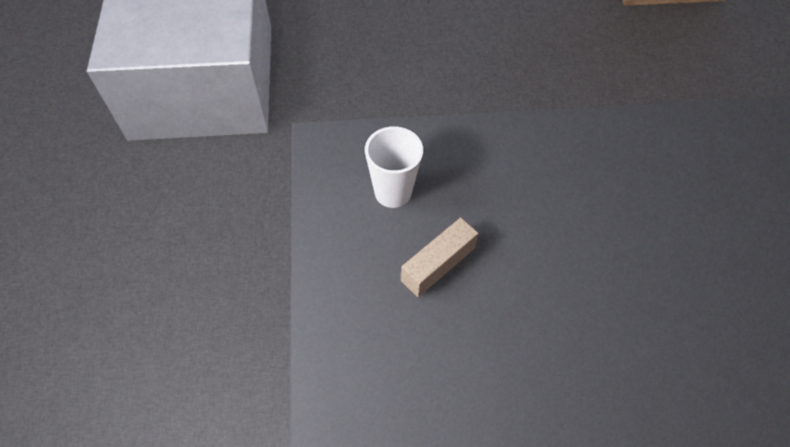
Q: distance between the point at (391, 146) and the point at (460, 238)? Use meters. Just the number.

0.153

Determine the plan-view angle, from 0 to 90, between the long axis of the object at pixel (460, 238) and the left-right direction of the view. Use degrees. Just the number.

43

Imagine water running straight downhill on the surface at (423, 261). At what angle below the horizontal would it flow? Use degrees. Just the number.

0

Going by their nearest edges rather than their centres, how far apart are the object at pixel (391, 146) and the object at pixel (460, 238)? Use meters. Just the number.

0.075

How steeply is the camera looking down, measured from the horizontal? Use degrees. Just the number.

60

